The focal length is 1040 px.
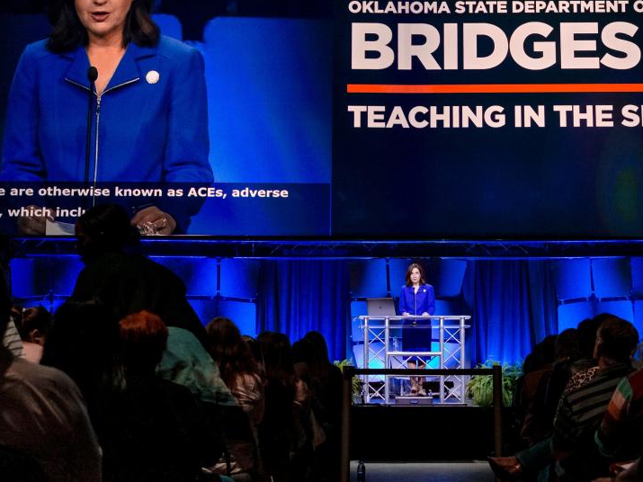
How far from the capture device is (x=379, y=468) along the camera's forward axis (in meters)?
8.80

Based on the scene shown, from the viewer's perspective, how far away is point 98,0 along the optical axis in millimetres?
8349

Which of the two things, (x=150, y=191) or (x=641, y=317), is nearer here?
(x=150, y=191)

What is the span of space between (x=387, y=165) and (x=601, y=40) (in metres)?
1.94

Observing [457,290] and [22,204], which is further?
[457,290]

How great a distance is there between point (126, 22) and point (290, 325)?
3742 millimetres

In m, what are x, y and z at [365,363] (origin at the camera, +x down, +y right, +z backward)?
(1.10, 0.40, -9.37)

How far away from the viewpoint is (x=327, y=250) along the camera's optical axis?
10.2 m

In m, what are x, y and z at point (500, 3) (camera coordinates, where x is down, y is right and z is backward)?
(-1.87, 1.41, -8.07)

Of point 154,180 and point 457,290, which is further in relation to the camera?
point 457,290

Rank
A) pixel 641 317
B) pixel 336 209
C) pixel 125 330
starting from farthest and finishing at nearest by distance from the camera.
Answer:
pixel 641 317 > pixel 336 209 > pixel 125 330

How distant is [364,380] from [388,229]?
2063 mm

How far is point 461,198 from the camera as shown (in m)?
7.88

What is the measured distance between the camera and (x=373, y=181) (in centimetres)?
792

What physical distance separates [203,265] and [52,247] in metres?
1.46

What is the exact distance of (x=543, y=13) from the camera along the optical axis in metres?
8.02

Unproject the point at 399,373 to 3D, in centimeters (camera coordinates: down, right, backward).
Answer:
(85, 51, -673)

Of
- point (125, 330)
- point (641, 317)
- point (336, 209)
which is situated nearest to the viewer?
point (125, 330)

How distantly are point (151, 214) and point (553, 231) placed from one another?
303cm

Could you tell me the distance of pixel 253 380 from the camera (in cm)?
427

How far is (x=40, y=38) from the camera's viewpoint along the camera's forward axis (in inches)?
327

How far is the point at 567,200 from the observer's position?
7.80 metres

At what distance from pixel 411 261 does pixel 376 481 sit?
322 cm
